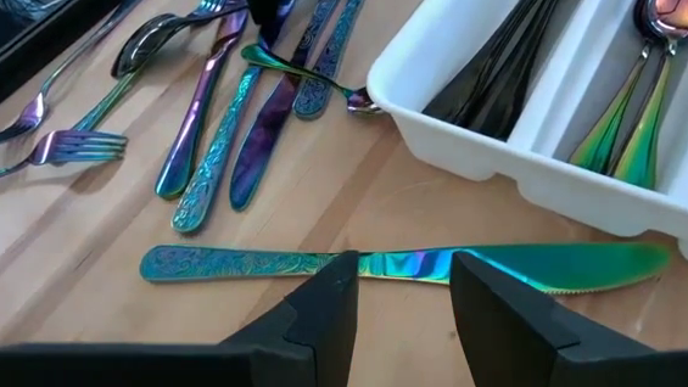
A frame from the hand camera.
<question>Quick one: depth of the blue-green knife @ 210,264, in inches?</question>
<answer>Roughly 7.4 inches</answer>
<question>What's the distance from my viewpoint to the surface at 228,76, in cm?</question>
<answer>Roughly 26.7 centimetres</answer>
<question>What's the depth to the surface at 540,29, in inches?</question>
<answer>Roughly 8.3 inches</answer>
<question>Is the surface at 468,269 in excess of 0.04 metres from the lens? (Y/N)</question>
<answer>Y</answer>
